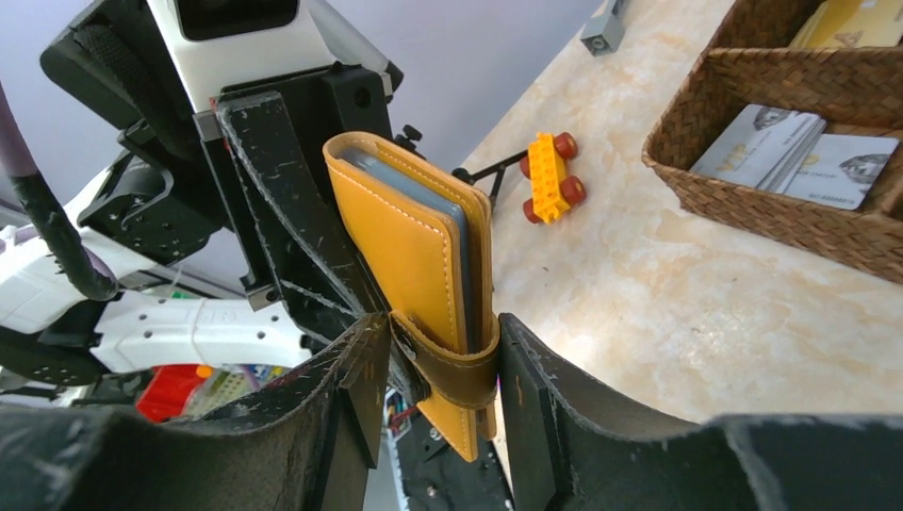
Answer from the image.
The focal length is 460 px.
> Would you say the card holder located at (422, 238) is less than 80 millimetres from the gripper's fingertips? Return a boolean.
True
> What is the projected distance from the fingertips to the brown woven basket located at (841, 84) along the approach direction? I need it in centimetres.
18.3 centimetres.
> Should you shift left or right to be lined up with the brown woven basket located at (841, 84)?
Right.
